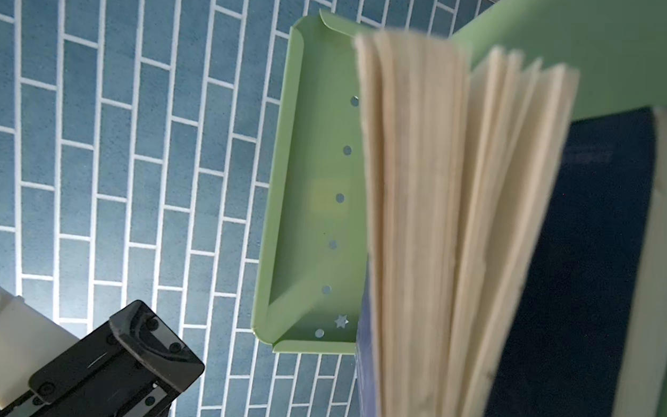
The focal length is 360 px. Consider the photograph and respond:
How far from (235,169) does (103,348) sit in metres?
0.41

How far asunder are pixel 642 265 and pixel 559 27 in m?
0.10

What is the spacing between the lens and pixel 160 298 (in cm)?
64.9

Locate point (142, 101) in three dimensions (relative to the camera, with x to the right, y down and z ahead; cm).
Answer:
(-25.9, -13.4, 59.8)

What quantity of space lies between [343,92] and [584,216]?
7.43 inches

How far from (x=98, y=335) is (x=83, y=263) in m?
0.43

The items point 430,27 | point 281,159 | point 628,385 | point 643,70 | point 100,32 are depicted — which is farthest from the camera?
point 430,27

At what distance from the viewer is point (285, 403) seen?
28.58 inches

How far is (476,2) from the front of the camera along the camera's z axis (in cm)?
64.8

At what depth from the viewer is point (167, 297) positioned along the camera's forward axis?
0.65 m

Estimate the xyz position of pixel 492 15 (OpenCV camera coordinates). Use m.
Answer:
(0.078, -0.087, 0.173)

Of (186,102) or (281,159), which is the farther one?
(186,102)

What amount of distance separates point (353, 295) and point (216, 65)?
463mm

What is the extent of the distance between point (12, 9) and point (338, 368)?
67.9cm

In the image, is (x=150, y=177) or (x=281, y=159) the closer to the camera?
(x=281, y=159)

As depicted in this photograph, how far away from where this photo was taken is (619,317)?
0.225ft

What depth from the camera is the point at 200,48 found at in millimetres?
599

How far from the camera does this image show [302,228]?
9.73 inches

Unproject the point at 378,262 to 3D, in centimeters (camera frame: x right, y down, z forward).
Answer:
(0.9, 1.0, 6.5)

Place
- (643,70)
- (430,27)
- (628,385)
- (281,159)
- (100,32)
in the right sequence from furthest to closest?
(430,27), (100,32), (281,159), (643,70), (628,385)

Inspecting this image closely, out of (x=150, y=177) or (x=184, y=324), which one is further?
(x=184, y=324)

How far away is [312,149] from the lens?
24.6 centimetres

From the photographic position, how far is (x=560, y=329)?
0.08 m
